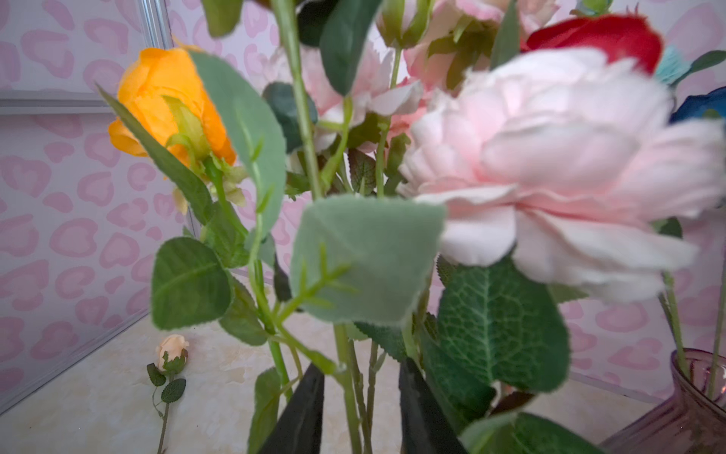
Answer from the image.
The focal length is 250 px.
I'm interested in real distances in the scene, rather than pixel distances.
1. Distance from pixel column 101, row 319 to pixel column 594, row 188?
31.4 inches
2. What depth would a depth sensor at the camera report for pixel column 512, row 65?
2.6 inches
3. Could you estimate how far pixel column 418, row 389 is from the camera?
2.9 inches
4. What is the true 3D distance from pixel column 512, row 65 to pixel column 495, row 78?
0.2 inches
